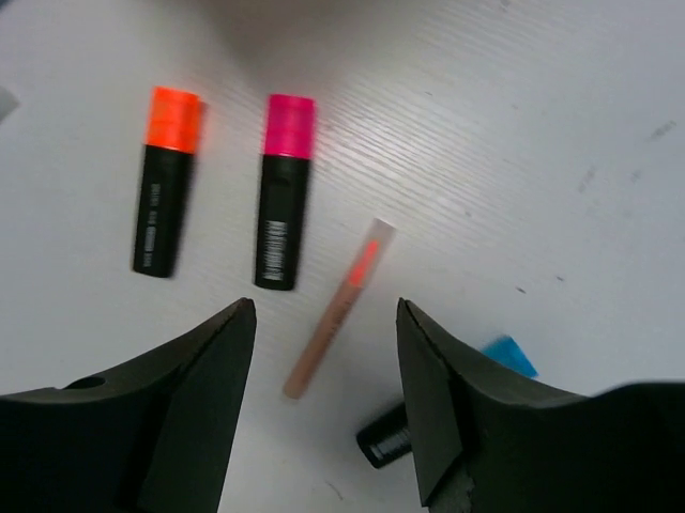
Suppose a robot must pull the orange-capped highlighter at (177, 109), not push it, so it ends up further off-centre in the image. Which side of the orange-capped highlighter at (177, 109) should the gripper hold, right or left?
1. right 2. left
Answer:
2. left
Which side of the orange-capped highlighter at (177, 109), right or left in the camera view, faces away from the pink-capped highlighter at (289, 138)?
1. left 2. right
Answer:
1. left
